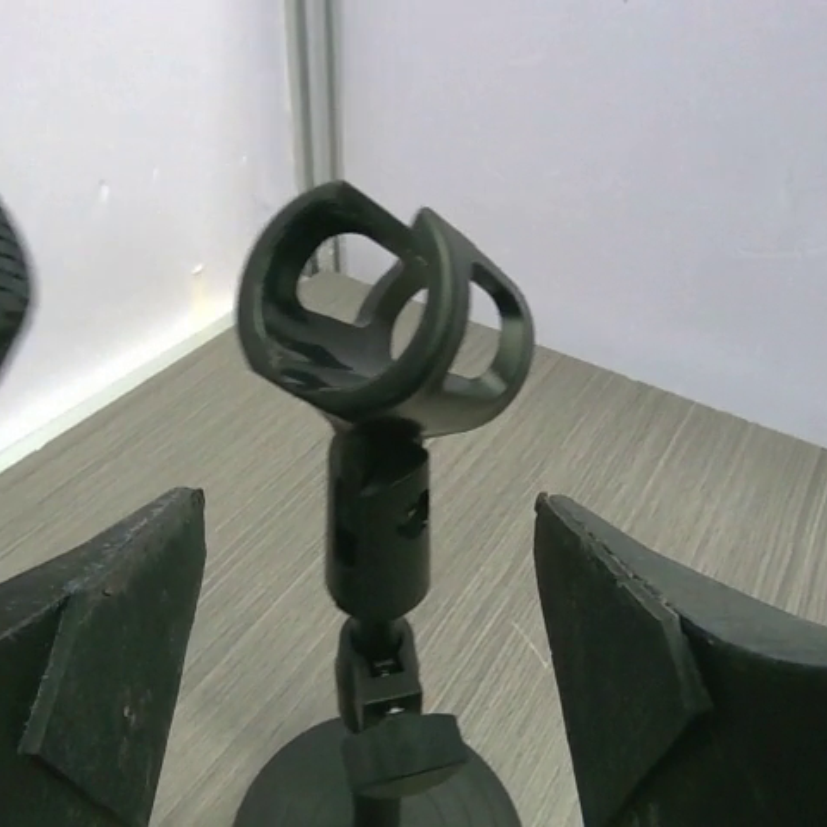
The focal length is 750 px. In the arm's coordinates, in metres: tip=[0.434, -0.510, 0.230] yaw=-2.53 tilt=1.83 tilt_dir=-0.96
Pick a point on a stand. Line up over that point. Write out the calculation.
Stand: pixel (383, 767)
Where the gripper would land: (368, 507)
Offset right in the image: about 0.003 m
Offset up in the image: about -0.023 m
Image right, in the arm's axes = (cos(yaw), sin(yaw)) = (cos(-2.53), sin(-2.53)) = (-0.819, -0.574)
Image up, in the arm's axes = (-sin(yaw), cos(yaw)) = (0.574, -0.819)
Move = offset right * image right + offset up * image up = 0.003 * (-0.819, -0.574) + (-0.023) * (0.574, -0.819) = (-0.016, 0.017) m
New position = tip + move = (0.434, -0.510) + (-0.016, 0.017) = (0.418, -0.493) m
Distance to move = sqrt((-0.016)^2 + 0.017^2) = 0.023 m
Lined up already (within 0.02 m)? 0.023 >= 0.02, so no
